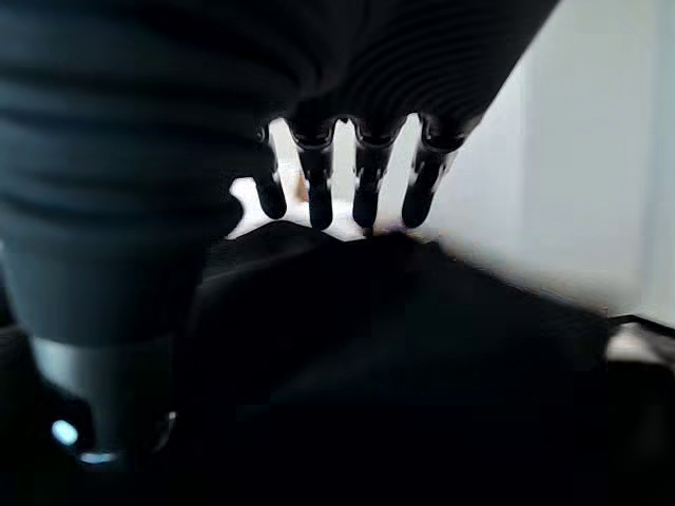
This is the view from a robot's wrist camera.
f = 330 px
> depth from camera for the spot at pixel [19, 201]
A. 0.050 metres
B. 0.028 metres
A
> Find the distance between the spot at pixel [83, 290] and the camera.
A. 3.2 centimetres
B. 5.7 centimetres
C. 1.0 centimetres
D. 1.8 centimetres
B
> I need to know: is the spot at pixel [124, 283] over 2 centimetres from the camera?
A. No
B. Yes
B
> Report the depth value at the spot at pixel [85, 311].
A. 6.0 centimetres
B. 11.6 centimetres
A
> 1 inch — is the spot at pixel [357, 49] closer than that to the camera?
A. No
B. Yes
A
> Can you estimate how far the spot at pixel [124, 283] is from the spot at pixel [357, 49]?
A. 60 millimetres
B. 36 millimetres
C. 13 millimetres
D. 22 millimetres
A
